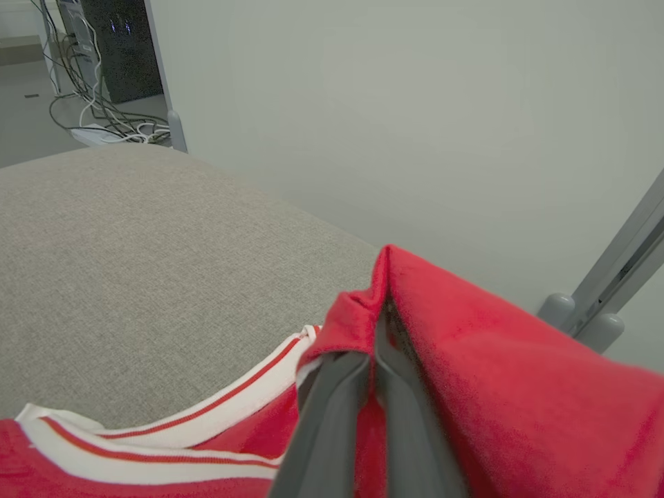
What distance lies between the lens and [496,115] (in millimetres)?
420

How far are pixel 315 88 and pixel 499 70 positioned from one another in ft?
1.002

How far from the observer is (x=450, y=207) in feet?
1.708

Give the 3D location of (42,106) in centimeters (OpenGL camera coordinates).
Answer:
(-118.2, 58.2, -146.5)

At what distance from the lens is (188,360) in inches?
8.60

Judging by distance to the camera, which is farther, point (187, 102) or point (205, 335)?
point (187, 102)

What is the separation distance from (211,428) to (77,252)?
19.2 centimetres

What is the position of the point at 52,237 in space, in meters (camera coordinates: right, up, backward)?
(-0.227, 0.009, -0.294)

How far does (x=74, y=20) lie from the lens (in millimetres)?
1392

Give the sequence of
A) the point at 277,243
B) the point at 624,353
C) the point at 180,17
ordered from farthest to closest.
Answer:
the point at 180,17 → the point at 624,353 → the point at 277,243

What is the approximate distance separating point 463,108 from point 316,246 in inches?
11.24

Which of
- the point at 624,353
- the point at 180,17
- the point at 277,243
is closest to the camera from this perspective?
the point at 277,243

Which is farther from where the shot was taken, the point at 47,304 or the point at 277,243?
the point at 277,243

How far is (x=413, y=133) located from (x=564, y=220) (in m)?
0.244

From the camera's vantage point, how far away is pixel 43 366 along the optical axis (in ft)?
0.672

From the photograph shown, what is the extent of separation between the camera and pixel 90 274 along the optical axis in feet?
0.875

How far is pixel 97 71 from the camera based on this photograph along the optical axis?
4.812 ft

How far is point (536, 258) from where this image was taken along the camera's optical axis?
1.527ft

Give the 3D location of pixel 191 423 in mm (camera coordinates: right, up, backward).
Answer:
(-74, -92, -186)

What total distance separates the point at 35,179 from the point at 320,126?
0.404m

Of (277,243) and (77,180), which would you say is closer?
(277,243)

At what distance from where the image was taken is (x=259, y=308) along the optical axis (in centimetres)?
26.0

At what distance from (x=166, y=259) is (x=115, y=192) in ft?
0.426
